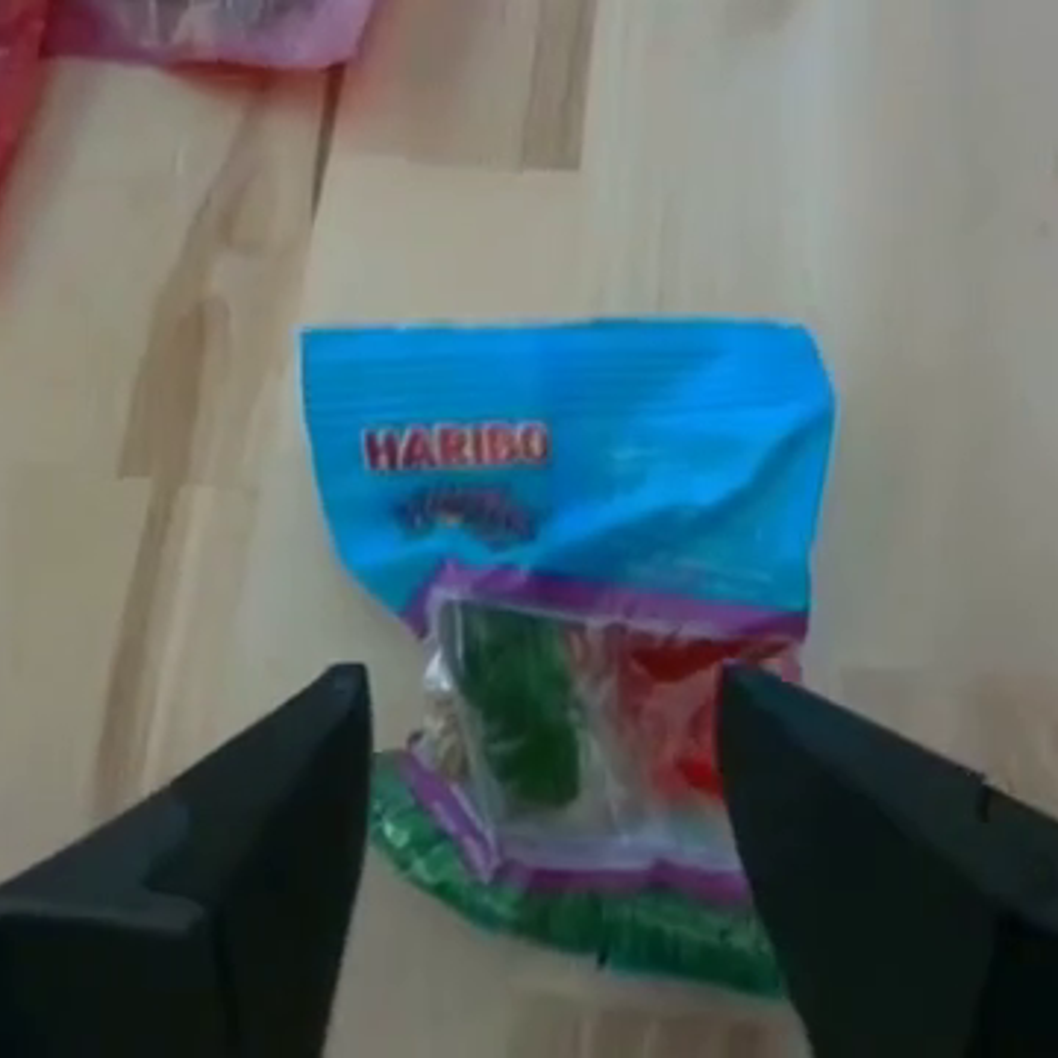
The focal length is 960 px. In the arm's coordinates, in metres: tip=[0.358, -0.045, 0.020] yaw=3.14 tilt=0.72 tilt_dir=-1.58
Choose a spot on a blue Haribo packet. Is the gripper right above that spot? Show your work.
Blue Haribo packet: pixel (571, 501)
Where the gripper would land: (549, 704)
Error right in the picture ≈ 0.003 m
Error up in the picture ≈ 0.024 m
Picture right, in the arm's axes = (cos(yaw), sin(yaw)) = (cos(3.14), sin(3.14)) = (-1.000, 0.002)
Picture up, in the arm's axes = (-sin(yaw), cos(yaw)) = (-0.002, -1.000)
Move = error right × picture right + error up × picture up = 0.003 × (-1.000, 0.002) + 0.024 × (-0.002, -1.000) = (-0.003, -0.024) m
Goal = tip + move = (0.358, -0.045) + (-0.003, -0.024) = (0.355, -0.069) m
Length of the move = √((-0.003)² + (-0.024)²) = 0.024 m
Lined up (within 0.02 m)? 0.024 ≥ 0.02, so no
